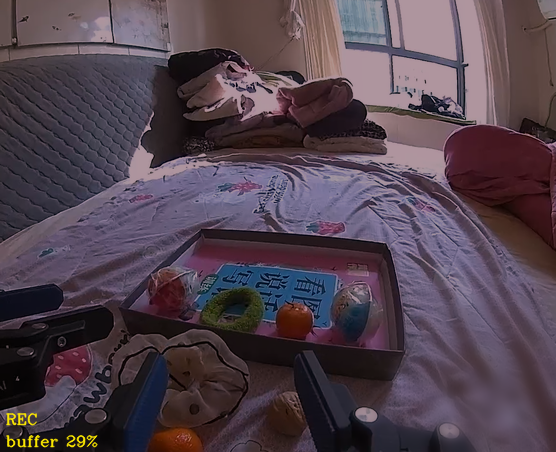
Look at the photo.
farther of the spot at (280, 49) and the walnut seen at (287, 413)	The spot at (280, 49)
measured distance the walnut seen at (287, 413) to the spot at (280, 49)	295.1 cm
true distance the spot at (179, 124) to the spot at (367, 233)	121.5 cm
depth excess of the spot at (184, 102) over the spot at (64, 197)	68.8 cm
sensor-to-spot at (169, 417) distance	16.8 cm
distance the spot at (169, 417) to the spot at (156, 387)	12.0 cm
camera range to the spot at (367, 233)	52.3 cm
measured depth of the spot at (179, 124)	139.9 cm
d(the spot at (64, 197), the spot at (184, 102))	91.0 cm
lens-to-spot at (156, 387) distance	8.6 cm
